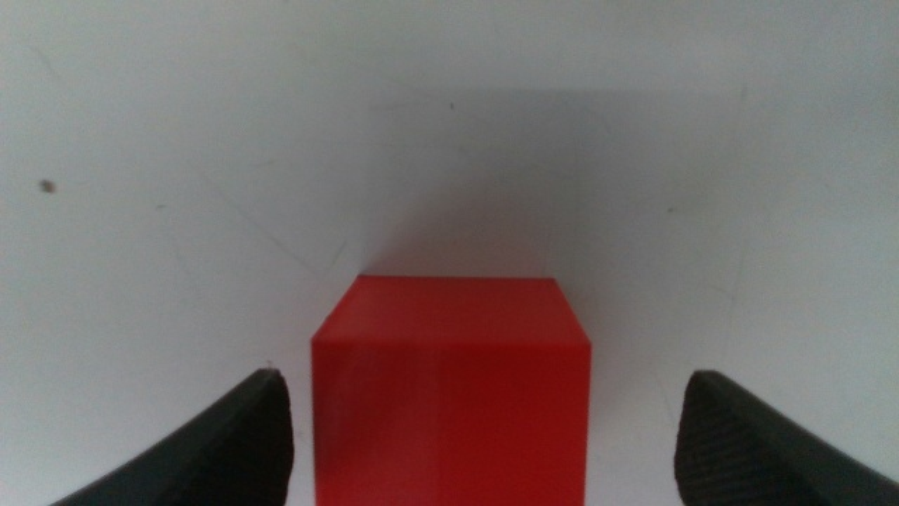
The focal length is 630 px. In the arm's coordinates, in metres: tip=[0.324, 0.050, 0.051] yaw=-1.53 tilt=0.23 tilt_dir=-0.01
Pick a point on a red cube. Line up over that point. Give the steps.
Red cube: pixel (451, 356)
Going straight down, the gripper lands at: (479, 427)
Error right in the picture: about -0.005 m
Error up in the picture: about 0.016 m
Picture right, in the arm's axes = (cos(yaw), sin(yaw)) = (cos(-1.53), sin(-1.53)) = (0.041, -0.999)
Picture up, in the arm's axes = (-sin(yaw), cos(yaw)) = (0.999, 0.041)
Move = error right * picture right + error up * picture up = -0.005 * (0.041, -0.999) + 0.016 * (0.999, 0.041) = (0.016, 0.006) m
Goal = tip + move = (0.324, 0.050) + (0.016, 0.006) = (0.340, 0.056) m
Distance to move = sqrt(0.016^2 + 0.006^2) = 0.017 m
Lined up before moving (within 0.02 m)? 0.017 < 0.02, so yes
